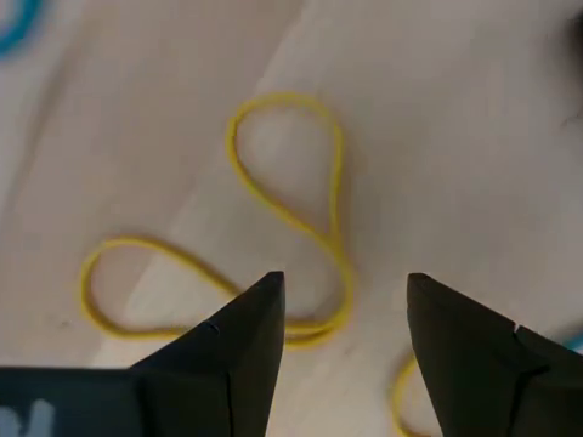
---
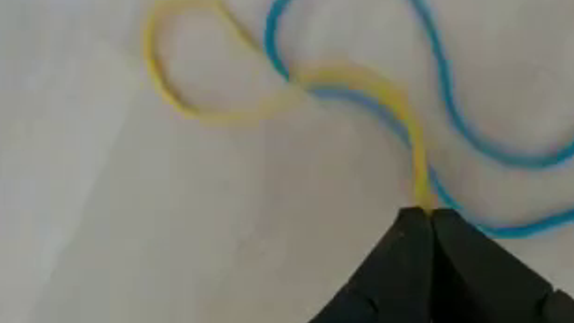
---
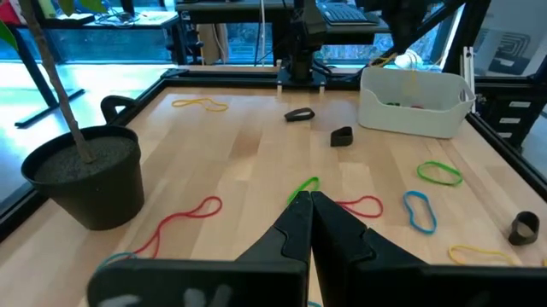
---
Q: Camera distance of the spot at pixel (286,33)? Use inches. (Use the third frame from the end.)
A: roughly 4.0 in
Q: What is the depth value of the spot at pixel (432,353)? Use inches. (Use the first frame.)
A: roughly 3.4 in
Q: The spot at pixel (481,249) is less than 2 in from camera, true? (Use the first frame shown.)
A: no
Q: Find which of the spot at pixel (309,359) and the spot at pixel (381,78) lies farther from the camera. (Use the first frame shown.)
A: the spot at pixel (309,359)
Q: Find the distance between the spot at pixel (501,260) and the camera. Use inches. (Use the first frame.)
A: roughly 4.3 in
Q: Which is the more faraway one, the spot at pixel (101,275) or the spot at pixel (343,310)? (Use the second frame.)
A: the spot at pixel (101,275)
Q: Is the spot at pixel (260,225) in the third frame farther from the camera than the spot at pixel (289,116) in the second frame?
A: yes
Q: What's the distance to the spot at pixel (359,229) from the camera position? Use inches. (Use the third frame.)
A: roughly 2.8 in
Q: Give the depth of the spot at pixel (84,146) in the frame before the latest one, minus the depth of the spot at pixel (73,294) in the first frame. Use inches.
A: 2.2 in
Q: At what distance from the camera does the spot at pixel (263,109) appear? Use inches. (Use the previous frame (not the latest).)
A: roughly 6.7 in
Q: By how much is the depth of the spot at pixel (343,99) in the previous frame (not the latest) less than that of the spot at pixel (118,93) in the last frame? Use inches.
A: 105.5 in
